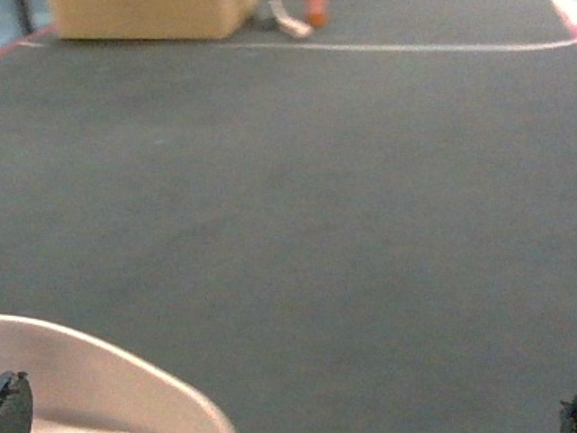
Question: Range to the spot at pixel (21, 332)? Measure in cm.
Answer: Around 28.2 cm.

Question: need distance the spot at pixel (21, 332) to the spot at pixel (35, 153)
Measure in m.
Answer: Around 0.756 m.

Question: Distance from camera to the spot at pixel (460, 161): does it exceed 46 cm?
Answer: Yes.

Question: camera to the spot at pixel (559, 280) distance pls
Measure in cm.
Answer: Around 64.0 cm.

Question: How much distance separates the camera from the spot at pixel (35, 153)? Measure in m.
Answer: Around 0.967 m.

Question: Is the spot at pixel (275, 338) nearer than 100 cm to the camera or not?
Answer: Yes.

